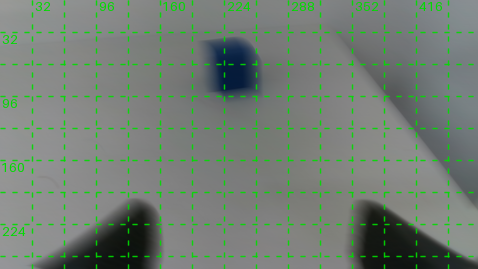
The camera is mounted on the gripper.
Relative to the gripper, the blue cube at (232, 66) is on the left.
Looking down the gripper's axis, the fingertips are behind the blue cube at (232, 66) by 32.8 cm.
